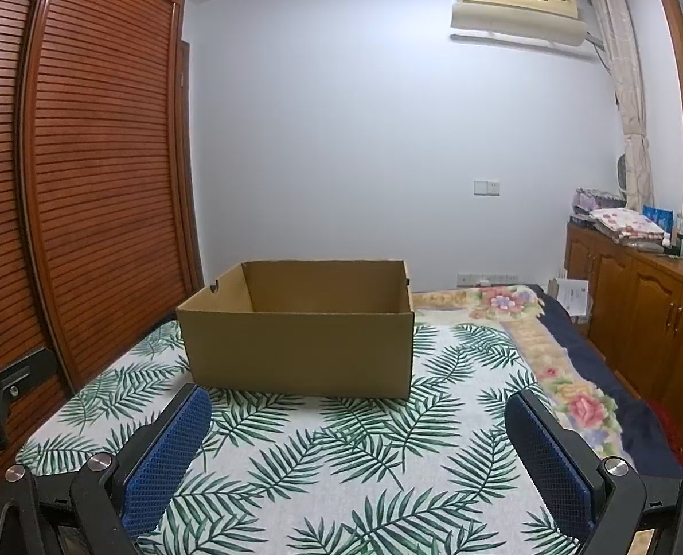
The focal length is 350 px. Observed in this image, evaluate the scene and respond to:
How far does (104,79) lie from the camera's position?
798 mm

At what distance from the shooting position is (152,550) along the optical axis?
20.7 centimetres

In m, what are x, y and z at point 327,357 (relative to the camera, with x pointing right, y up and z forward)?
(-0.017, -0.097, 0.424)

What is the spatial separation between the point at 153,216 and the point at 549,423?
135.0cm

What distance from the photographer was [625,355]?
1.289 metres

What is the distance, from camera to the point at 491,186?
204.9 cm

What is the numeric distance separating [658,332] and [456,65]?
187.5 cm

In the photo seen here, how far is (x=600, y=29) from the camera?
4.605ft

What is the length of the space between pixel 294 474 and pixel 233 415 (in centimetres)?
13.0

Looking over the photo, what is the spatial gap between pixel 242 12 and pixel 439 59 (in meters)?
1.414

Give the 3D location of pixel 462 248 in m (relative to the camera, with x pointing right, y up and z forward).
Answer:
(0.787, 0.190, 2.202)

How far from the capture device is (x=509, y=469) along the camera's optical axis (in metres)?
0.294

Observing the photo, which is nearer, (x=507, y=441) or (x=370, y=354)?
(x=507, y=441)

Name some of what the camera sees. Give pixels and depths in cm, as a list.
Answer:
- floral bedspread (551, 354): 95.8 cm
- box (299, 348): 42.5 cm

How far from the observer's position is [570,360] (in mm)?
906

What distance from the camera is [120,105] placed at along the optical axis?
0.905 metres

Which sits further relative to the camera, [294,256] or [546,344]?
[294,256]

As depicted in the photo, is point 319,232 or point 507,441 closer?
point 507,441
